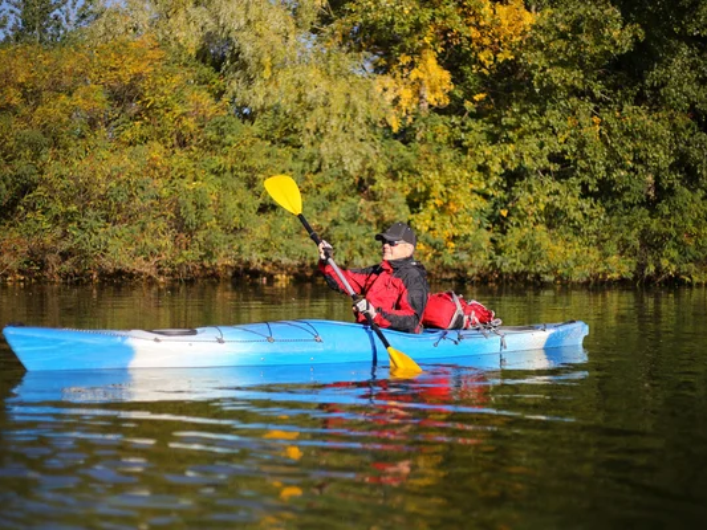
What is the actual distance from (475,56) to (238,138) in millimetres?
5238

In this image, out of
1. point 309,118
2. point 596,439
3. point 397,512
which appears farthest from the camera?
point 309,118

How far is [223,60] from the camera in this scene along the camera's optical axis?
2388cm

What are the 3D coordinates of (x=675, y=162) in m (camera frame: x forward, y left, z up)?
(24.07, -6.72, 2.14)

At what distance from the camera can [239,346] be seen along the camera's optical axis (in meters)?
9.36

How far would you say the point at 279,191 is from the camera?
39.4 ft

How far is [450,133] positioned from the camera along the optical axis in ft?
77.6

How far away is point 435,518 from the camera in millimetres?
4986

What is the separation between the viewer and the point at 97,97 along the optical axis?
22.1 metres

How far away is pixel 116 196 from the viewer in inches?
831

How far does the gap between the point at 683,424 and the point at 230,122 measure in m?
16.8

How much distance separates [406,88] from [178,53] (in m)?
4.67

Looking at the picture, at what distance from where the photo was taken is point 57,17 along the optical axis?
1449 inches

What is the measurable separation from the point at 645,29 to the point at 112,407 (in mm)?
18535

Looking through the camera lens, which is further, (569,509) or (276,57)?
(276,57)

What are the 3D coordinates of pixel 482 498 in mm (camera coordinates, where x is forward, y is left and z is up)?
(5313, -592, -1076)

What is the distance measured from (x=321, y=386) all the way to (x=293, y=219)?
1418cm

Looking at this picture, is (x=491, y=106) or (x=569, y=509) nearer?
(x=569, y=509)

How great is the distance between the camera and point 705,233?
932 inches

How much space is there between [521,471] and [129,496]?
197 centimetres

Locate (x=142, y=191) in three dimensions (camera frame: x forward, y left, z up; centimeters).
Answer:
(2140, 390, 136)

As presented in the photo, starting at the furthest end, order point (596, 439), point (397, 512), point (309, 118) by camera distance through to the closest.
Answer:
point (309, 118)
point (596, 439)
point (397, 512)

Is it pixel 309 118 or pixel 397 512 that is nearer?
pixel 397 512
